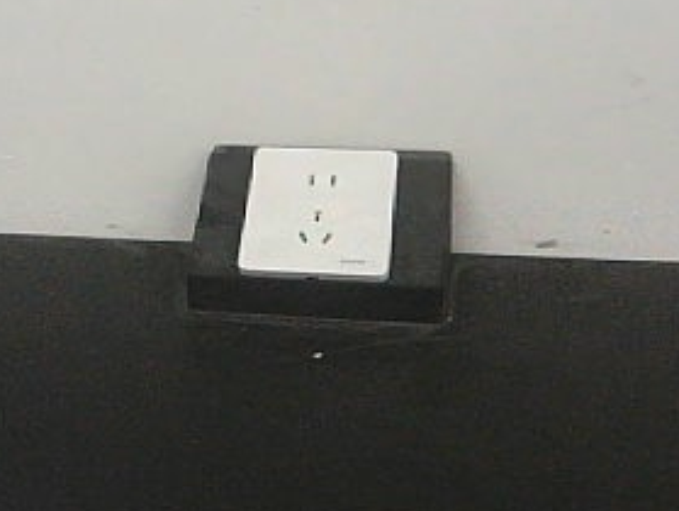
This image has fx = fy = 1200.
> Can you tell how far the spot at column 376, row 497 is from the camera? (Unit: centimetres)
53.5 centimetres.
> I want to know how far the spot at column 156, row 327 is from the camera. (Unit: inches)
26.4 inches.
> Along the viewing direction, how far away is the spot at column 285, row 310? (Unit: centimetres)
67.8 centimetres.
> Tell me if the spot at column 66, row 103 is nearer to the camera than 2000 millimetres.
Yep.
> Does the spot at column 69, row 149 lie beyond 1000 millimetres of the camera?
Nope.
